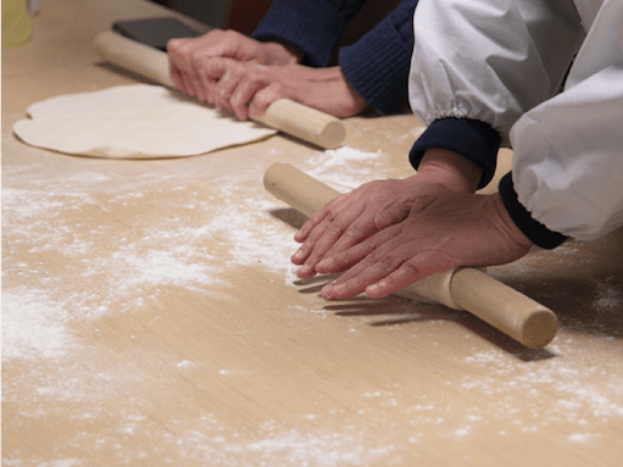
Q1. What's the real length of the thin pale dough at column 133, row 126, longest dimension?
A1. Along its longest axis, the thin pale dough at column 133, row 126 measures 1 foot.

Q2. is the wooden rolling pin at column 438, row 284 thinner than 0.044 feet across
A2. no

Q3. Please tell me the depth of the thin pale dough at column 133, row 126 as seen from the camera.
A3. The camera is separated from the thin pale dough at column 133, row 126 by 5 feet.

